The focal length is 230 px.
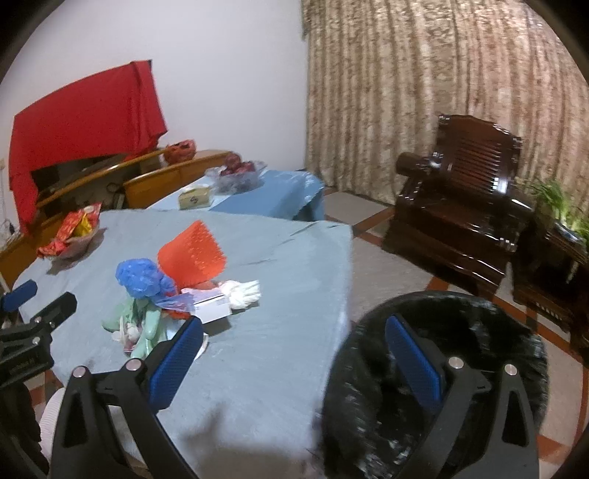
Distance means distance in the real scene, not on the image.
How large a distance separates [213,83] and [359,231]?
1786 millimetres

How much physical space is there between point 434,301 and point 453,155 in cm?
155.9

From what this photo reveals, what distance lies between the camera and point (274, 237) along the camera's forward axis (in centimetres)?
53.8

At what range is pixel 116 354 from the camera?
253 mm

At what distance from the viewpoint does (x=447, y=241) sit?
3.376ft

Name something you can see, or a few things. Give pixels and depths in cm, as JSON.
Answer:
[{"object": "dark wooden armchair", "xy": [468, 206], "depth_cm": 121.0}, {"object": "small white box", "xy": [211, 308], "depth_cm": 28.0}, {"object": "white glove", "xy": [243, 292], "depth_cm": 33.7}, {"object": "black liner", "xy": [378, 393], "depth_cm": 21.4}]

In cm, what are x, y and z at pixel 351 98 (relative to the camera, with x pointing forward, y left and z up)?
(186.2, -58.0, 155.3)

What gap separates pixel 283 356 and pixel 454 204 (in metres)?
1.498

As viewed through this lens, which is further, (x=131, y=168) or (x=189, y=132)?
(x=189, y=132)

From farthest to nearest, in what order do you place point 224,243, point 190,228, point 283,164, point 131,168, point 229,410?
point 283,164
point 131,168
point 224,243
point 190,228
point 229,410

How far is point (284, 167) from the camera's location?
247.7 centimetres

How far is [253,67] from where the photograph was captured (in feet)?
5.399

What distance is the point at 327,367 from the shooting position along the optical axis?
0.803 feet

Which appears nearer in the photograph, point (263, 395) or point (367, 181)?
point (263, 395)

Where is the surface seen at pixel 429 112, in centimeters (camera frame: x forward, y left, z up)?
(137.4, -113.1, 116.3)

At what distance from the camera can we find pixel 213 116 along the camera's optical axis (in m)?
1.657

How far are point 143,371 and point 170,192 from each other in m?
1.536

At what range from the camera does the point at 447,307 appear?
12.29 inches
